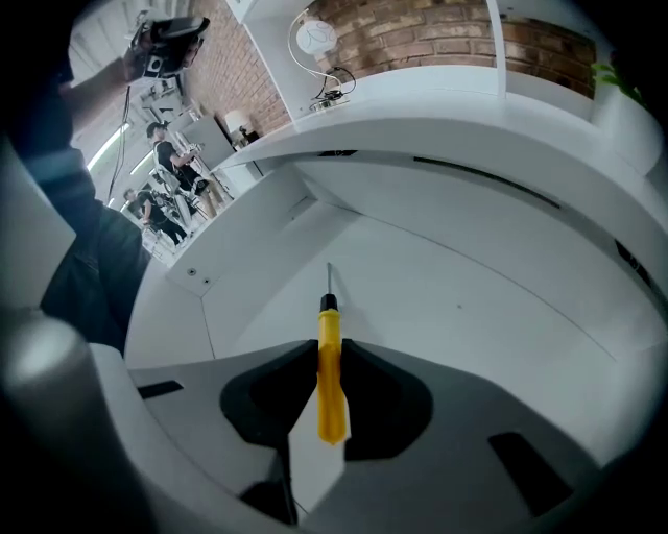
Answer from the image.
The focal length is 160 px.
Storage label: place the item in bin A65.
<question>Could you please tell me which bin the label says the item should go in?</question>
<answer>Bin A65</answer>
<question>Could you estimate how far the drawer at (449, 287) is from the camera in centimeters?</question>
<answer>about 12.8 centimeters</answer>
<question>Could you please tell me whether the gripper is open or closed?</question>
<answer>The gripper is closed around an object.</answer>
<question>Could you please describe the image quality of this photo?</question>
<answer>The photo is fairly clear in the middle, with a wide-angle distortion and dark, blurry corners.</answer>
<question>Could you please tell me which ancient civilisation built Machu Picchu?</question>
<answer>The Inca</answer>
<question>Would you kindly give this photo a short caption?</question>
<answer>Gripper holding a yellow-handled screwdriver over a white drawer</answer>
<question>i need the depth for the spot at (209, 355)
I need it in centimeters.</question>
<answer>about 16.5 centimeters</answer>
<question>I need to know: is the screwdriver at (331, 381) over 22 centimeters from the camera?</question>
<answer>no</answer>
